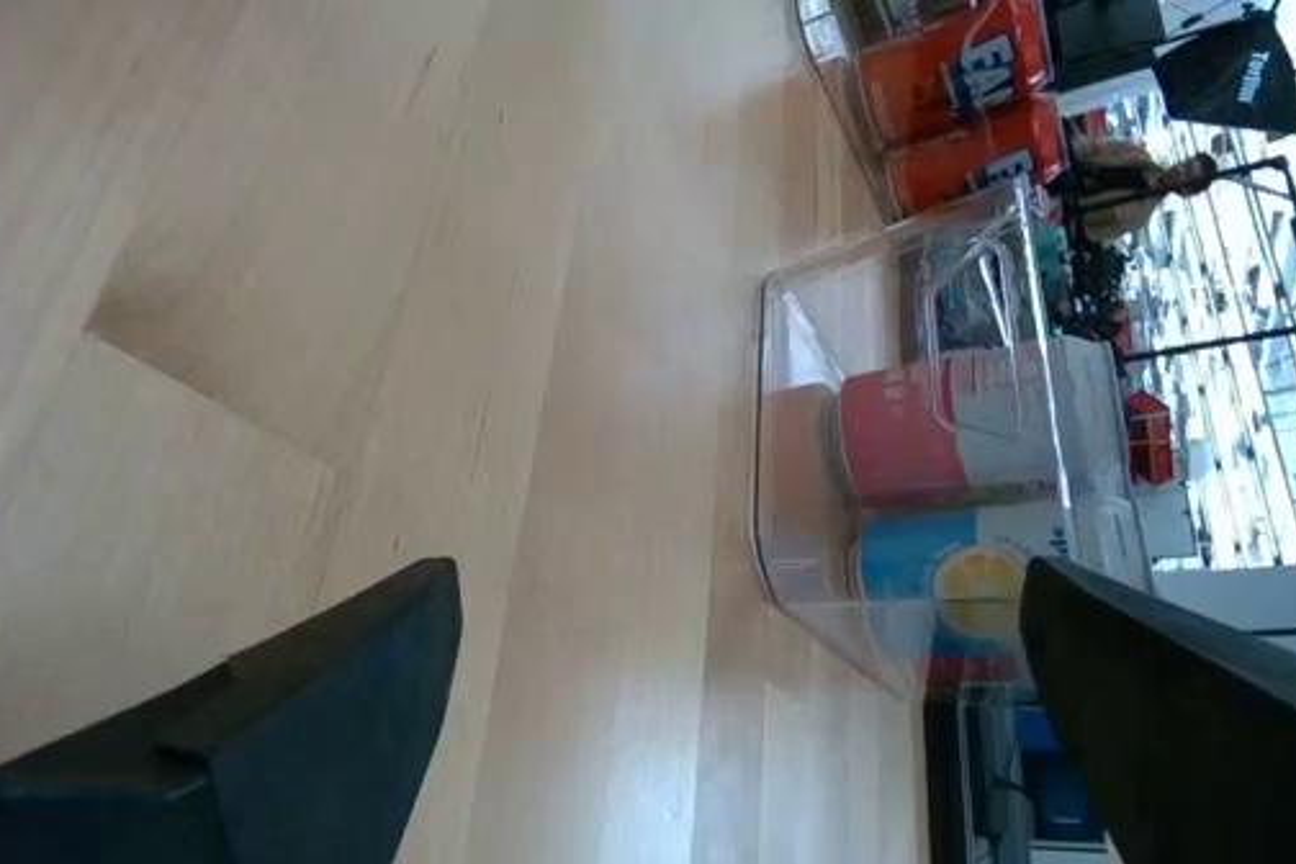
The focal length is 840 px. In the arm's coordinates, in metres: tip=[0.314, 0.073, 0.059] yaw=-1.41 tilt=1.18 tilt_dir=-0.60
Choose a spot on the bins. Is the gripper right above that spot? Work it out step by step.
Bins: at (939, 469)
Spot straight below the gripper: (372, 651)
Error right in the picture ≈ 0.260 m
Error up in the picture ≈ 0.112 m
Picture right, in the arm's axes = (cos(yaw), sin(yaw)) = (cos(-1.41), sin(-1.41)) = (0.160, -0.987)
Picture up, in the arm's axes = (-sin(yaw), cos(yaw)) = (0.987, 0.160)
Move = error right × picture right + error up × picture up = 0.260 × (0.160, -0.987) + 0.112 × (0.987, 0.160) = (0.152, -0.239) m
Target = tip + move = (0.314, 0.073) + (0.152, -0.239) = (0.466, -0.166) m
Distance to move = √(0.152² + (-0.239)²) = 0.283 m
Lined up (within 0.02 m)? 0.283 ≥ 0.02, so no
